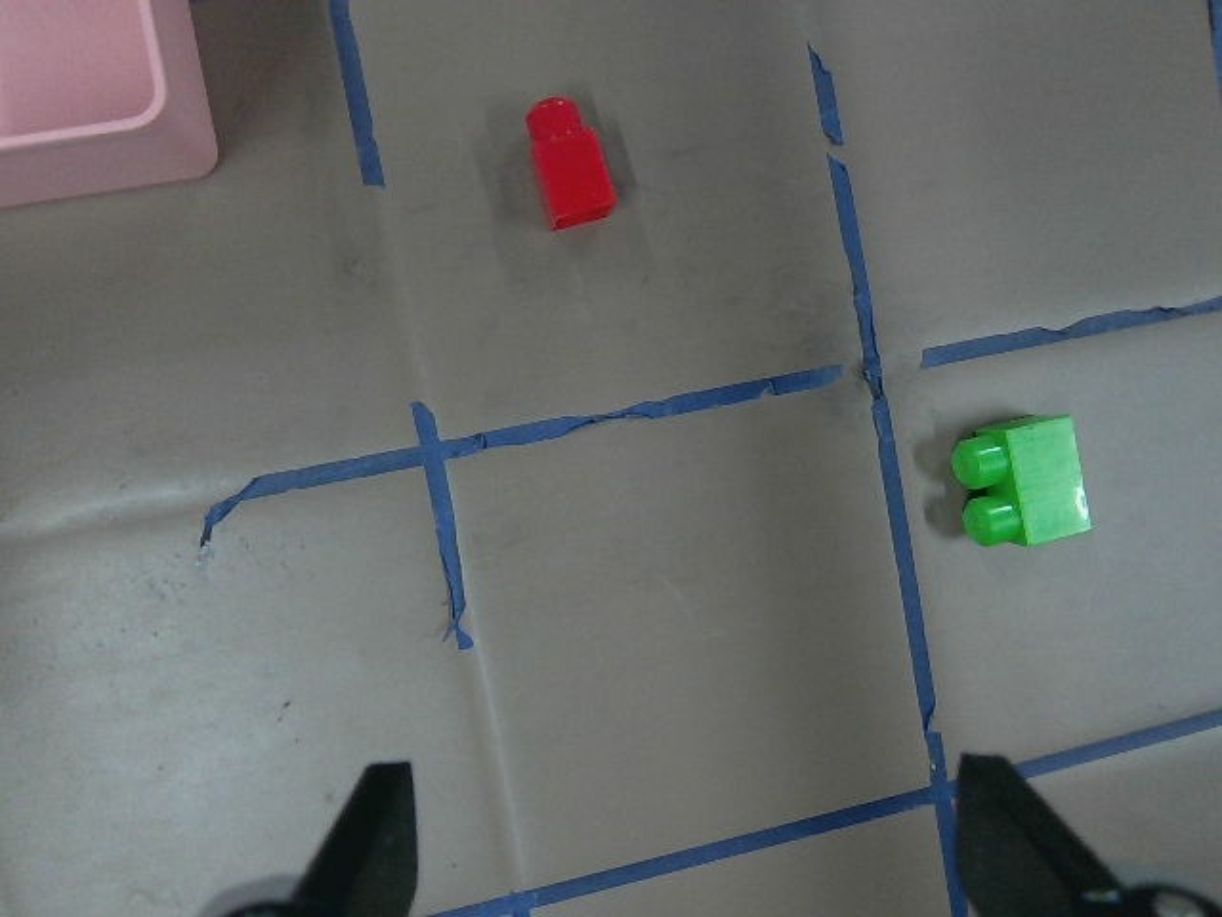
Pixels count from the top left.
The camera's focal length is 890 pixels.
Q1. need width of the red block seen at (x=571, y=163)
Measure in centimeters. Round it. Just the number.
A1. 3

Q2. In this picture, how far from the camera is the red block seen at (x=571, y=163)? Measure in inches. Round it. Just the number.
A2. 17

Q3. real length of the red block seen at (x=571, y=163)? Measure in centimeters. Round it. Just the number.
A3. 6

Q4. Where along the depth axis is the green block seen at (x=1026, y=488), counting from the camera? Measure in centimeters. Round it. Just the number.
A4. 46

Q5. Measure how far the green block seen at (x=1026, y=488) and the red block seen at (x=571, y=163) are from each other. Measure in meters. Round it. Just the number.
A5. 0.28

